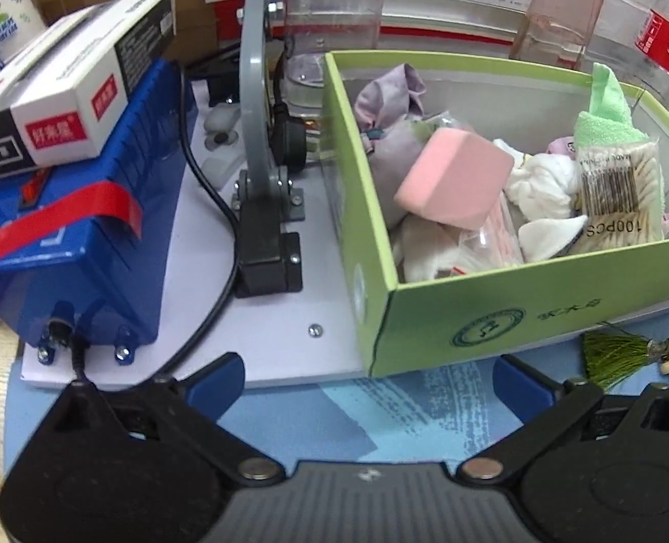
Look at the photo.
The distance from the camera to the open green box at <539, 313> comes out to 15.7 centimeters.
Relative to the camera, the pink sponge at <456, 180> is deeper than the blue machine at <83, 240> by 2.3 centimeters.
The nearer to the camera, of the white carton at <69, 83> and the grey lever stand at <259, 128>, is the white carton.
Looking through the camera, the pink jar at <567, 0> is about 19.0 centimeters away.
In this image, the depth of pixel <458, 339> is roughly 16.2 centimeters.
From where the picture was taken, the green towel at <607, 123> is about 19.3 centimeters away.
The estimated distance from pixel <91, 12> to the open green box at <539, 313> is 33.9 centimeters.
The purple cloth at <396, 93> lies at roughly 18.5 centimeters from the camera.
